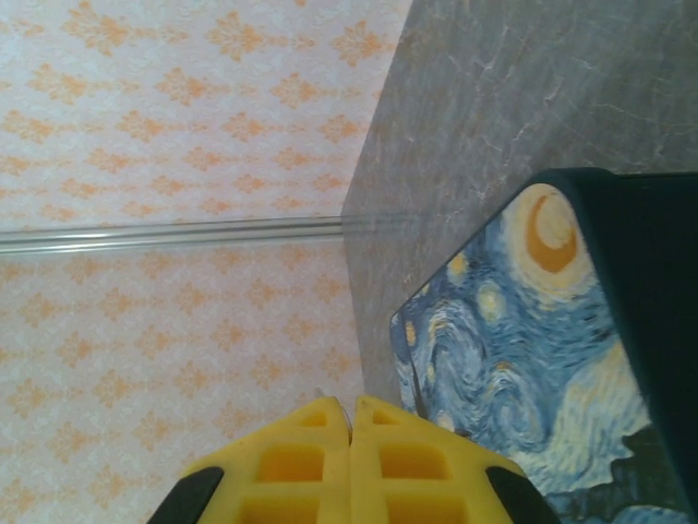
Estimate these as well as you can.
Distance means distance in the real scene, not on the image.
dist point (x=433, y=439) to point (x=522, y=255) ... 68 mm
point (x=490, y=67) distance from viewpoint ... 265 mm
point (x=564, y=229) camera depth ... 104 mm
